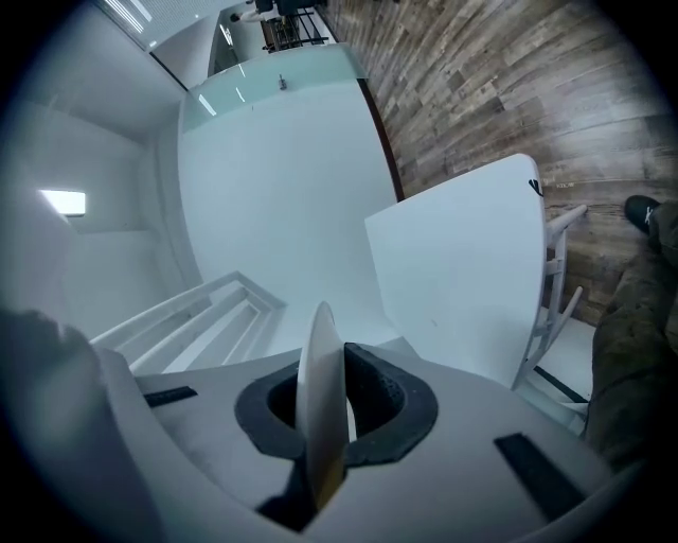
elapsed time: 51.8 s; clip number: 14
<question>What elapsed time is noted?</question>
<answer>51.8 s</answer>
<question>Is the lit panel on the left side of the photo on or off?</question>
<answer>It appears to be on, glowing bright white.</answer>
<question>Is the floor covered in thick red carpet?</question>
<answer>No, the floor has a brown and grey wood-plank look.</answer>
<question>Report the point-to-point distance between the spot at pixel (221, 336) and the table at (466, 277). Measure in centimeters. No need to be exact. Spell it out.</question>
<answer>One hundred fifty-six centimetres</answer>
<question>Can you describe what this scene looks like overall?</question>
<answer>It is a wide fisheye view of an indoor space with large white surfaces in the middle and a pale gripper with dark pads at the bottom. Part of a person's leg and a dark shoe show at the right edge, and some dark furniture is visible at the far end.</answer>
<question>Looking at this photo, is the table at (466, 277) or the spot at pixel (209, 320) farther from where the picture was taken?</question>
<answer>The spot at pixel (209, 320)</answer>
